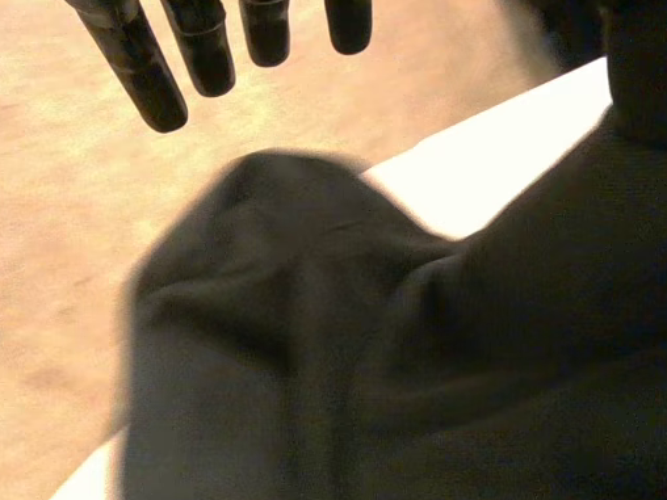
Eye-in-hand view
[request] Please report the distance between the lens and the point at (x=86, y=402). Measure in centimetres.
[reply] About 65.5 cm from the camera.
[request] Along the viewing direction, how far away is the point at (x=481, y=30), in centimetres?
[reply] Approximately 144.3 cm.
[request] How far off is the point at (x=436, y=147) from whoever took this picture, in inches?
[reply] Estimated at 31.7 in.
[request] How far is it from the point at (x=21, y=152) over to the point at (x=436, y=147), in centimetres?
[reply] About 57.3 cm.
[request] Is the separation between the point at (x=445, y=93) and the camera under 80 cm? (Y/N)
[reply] N.
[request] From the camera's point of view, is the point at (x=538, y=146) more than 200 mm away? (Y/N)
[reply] Y.
